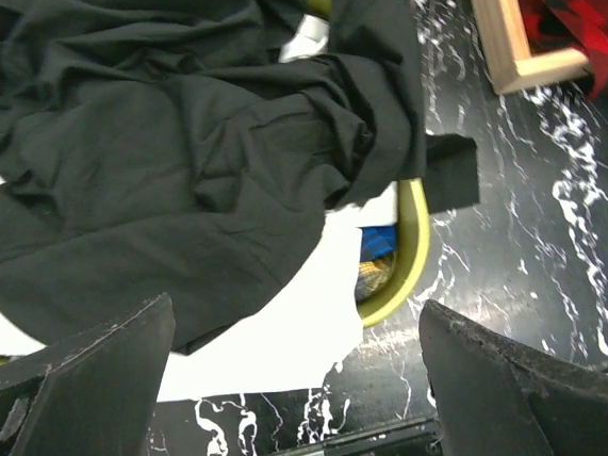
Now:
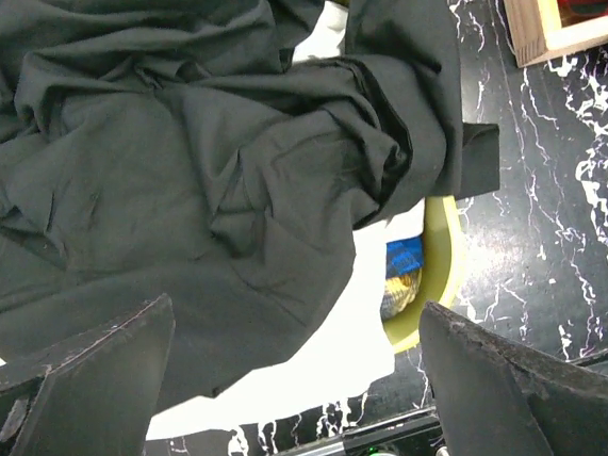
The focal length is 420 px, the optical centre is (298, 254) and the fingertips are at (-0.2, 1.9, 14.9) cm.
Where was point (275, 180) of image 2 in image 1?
[252, 144]
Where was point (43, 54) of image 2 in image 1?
[64, 42]
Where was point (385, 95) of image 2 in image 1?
[355, 81]
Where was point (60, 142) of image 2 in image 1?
[70, 113]
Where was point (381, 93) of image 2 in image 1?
[351, 80]
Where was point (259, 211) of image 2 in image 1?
[237, 173]
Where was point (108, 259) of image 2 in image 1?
[102, 218]
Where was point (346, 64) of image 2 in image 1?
[323, 60]
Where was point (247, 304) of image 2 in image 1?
[221, 252]
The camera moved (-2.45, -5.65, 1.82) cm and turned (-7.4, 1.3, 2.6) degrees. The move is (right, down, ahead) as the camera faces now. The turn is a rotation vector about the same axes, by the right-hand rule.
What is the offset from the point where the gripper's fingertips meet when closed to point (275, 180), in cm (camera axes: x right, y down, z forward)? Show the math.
Same point in image 1: (252, 144)
Lens distortion: small
Without the rotation = (252, 144) rotated by (7.4, -1.3, -2.6) degrees = (234, 86)
Parallax in y = 86 − 180 = -94 px
Pixels from centre = 86 − 254 = -168 px
Depth = (focal length × move down − pixels from centre × move ahead) / parallax = (420 × (-5.65) − (-168) × 1.82) / (-94) = (-2373 − (-305.76)) / (-94) = -2067.24 / (-94) = 22.0 cm
Right of the camera = (x − centre x) × depth / focal length = (275 − 298) × 22.0 / 420 = -1.2 cm
Down from the camera = (y − centre y) × depth / focal length = (180 − 254) × 22.0 / 420 = -3.9 cm
From the fingertips = (right, down, depth) − fingertips = (-1.2, -3.9, 22.0) − (-0.2, 1.9, 14.9) = (-1.0, -5.8, 7.1) cm
Between the fingers? no
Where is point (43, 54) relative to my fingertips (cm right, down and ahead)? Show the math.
Same point in image 1: (64, 42)
Lens distortion: small
Without the rotation = (64, 42) rotated by (7.4, -1.3, -2.6) degrees = (21, -22)
Parallax in y = -22 − 54 = -76 px
Pixels from centre = -22 − 254 = -276 px
Depth = (focal length × move down − pixels from centre × move ahead) / parallax = (420 × (-5.65) − (-276) × 1.82) / (-76) = (-2373 − (-502.32)) / (-76) = -1870.68 / (-76) = 24.6 cm
Right of the camera ≈ -15.2 cm
Down from the camera ≈ -11.9 cm
From the fingertips = (right, down, depth) − fingertips = (-15.2, -11.9, 24.6) − (-0.2, 1.9, 14.9) = (-15.0, -13.8, 9.7) cm
Between the fingers? no
